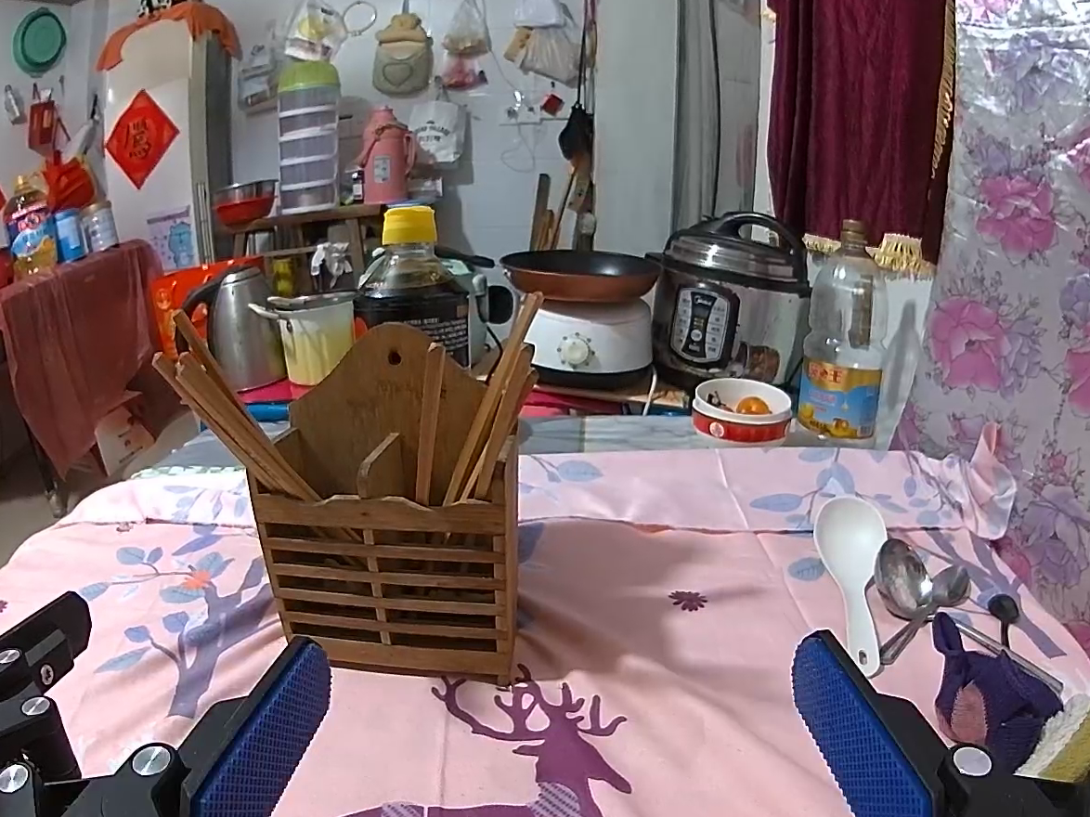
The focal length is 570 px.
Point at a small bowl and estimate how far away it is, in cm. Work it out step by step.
Pixel: (718, 423)
Opposite edges: (691, 410), (792, 414)
Apparent span = sqrt((792 - 691)^2 + (414 - 410)^2) = 101 px
Real span: about 11.7 cm
Distance = focal length * real span / apparent span = 570 * 11.7 / 101 = 66.0 cm
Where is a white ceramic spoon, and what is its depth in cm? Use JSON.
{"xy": [847, 527], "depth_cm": 43.7}
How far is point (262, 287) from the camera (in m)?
0.887
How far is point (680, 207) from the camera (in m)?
2.023
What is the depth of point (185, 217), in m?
1.773
